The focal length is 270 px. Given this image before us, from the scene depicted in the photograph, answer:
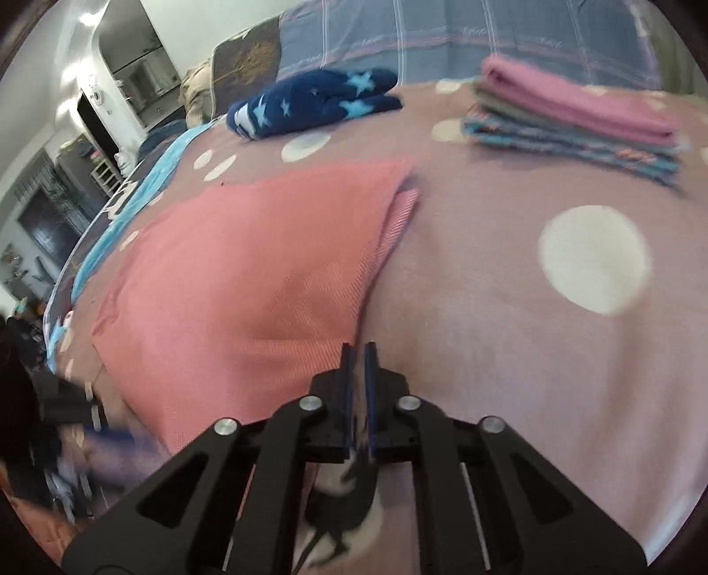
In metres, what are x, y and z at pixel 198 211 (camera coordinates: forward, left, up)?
(0.313, 0.209, 0.092)

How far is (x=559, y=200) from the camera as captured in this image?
0.436 feet

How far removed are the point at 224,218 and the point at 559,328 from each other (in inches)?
12.24

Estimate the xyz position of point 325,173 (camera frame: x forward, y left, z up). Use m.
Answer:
(0.253, 0.030, 0.106)

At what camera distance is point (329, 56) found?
2.466ft

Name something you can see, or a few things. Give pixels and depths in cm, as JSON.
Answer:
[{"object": "dotted bedspread", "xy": [509, 319], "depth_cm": 11.1}]

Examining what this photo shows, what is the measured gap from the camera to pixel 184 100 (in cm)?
109.2

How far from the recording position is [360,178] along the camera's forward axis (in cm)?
22.0

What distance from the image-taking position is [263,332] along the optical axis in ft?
0.508

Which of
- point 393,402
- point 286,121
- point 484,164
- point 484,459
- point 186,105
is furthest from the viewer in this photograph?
point 186,105

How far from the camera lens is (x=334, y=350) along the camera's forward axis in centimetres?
13.2

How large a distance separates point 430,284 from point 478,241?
0.039 meters

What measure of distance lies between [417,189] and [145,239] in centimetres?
41.7

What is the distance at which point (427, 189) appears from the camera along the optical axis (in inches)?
7.35

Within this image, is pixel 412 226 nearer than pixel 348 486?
No

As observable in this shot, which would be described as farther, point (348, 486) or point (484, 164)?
point (484, 164)

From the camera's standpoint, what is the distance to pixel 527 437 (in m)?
0.079

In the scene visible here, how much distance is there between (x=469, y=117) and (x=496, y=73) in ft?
0.157
